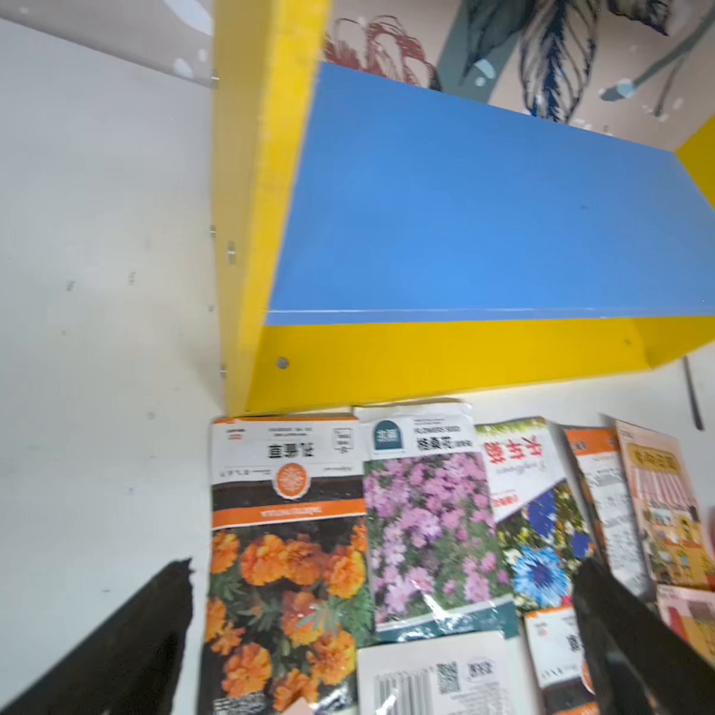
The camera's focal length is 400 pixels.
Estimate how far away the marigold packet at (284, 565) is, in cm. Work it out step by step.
True size ≈ 10.3 cm
Edges: (210, 562), (365, 570)
Size in the image = √((365 - 210)² + (570 - 562)²) = 155 px
Distance from the camera = focal length · true size / size in the image = 400 · 10.3 / 155 = 26.6 cm
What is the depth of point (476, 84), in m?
0.513
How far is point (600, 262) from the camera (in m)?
0.304
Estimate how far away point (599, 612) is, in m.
0.084
